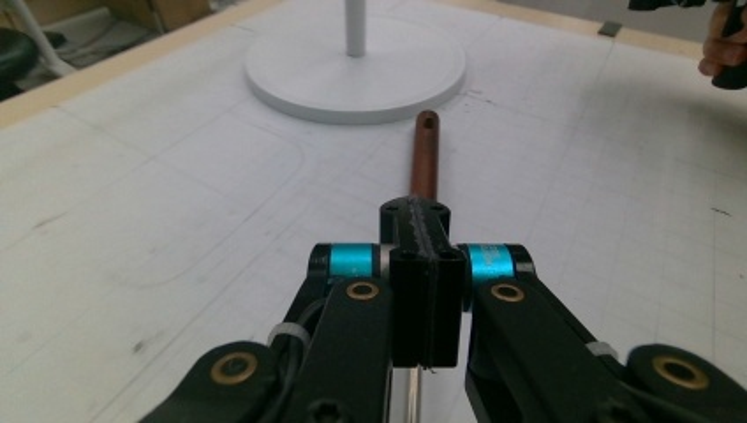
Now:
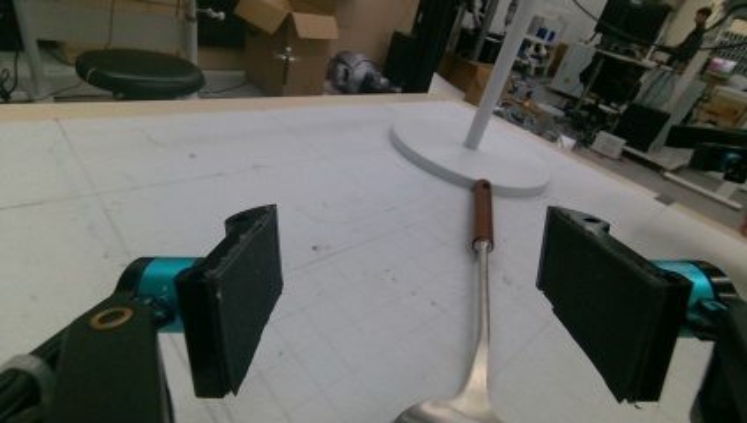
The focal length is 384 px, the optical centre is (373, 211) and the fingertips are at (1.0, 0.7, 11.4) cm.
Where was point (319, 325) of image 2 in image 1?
out of view
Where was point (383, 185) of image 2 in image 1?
[240, 173]
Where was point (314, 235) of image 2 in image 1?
[137, 320]
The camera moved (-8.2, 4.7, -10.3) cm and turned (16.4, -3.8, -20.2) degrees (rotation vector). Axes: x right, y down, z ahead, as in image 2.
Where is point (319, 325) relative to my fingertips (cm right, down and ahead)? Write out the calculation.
In image 1: out of view, so can't triangulate
Depth by eye ≈ 21.6 cm
Right of the camera = (x - centre x) * depth / focal length = (319 - 373) * 21.6 / 384 = -3.0 cm
Down from the camera = (y - centre y) * depth / focal length = (325 - 211) * 21.6 / 384 = 6.4 cm
From the fingertips = (right, down, depth) - fingertips = (-3.0, 6.4, 21.6) - (1.0, 0.7, 11.4) = (-4.0, 5.7, 10.2) cm
Would the fingertips close on that exact spot? no
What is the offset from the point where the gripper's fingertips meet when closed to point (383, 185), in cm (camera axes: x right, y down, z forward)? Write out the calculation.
In image 1: (240, 173)
Lens distortion: small
Without the rotation = (240, 173) rotated by (-16.4, 3.8, 20.2) degrees = (270, 243)
Disparity in x = 270 - 383 = -113 px
Pixels from centre = 270 - 373 = -103 px
Depth = (focal length * move right - pixels from centre * move ahead) / disparity = (384 * (-8.2) - (-103) * (-10.3)) / (-113) = (-3148.8 - 1060.9) / (-113) = -4209.7 / (-113) = 37.3 cm
Right of the camera = (x - centre x) * depth / focal length = (383 - 373) * 37.3 / 384 = 1.0 cm
Down from the camera = (y - centre y) * depth / focal length = (185 - 211) * 37.3 / 384 = -2.5 cm
From the fingertips = (right, down, depth) - fingertips = (1.0, -2.5, 37.3) - (1.0, 0.7, 11.4) = (0.0, -3.2, 25.9) cm
Would the fingertips close on that exact spot? no
